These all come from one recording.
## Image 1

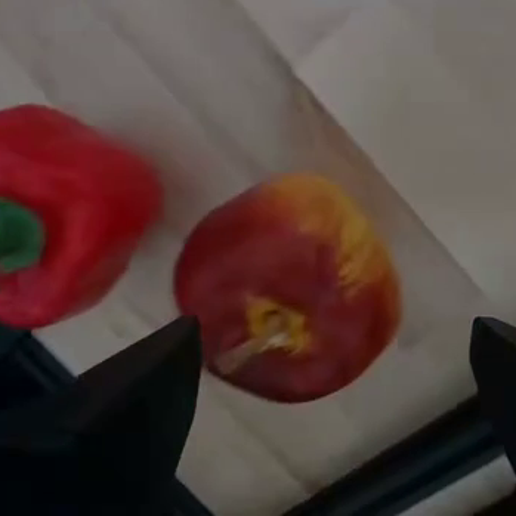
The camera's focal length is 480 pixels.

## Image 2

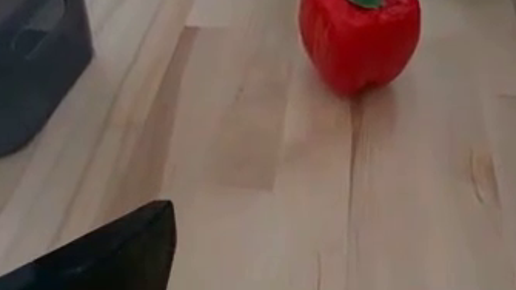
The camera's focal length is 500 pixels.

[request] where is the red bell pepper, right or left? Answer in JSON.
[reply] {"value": "right"}
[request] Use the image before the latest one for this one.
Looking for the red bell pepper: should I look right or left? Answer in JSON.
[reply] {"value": "left"}
